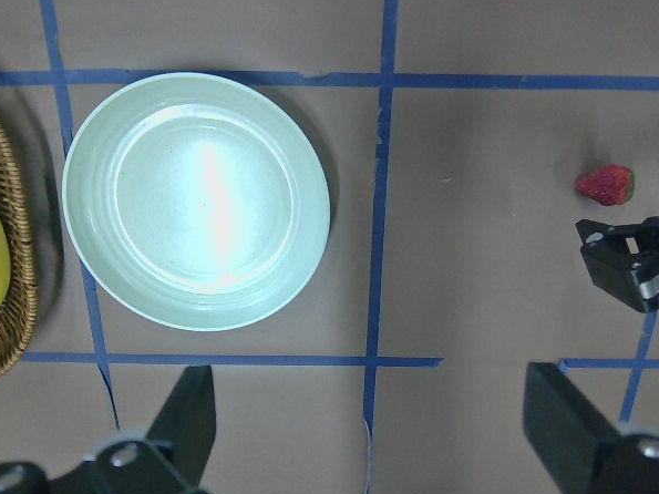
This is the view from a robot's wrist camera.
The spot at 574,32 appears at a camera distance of 364 mm.
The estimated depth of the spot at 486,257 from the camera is 422 mm.
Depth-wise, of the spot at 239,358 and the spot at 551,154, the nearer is the spot at 551,154.
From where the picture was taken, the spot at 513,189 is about 403 mm away.
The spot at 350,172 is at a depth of 398 mm.
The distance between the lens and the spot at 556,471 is 123 mm.
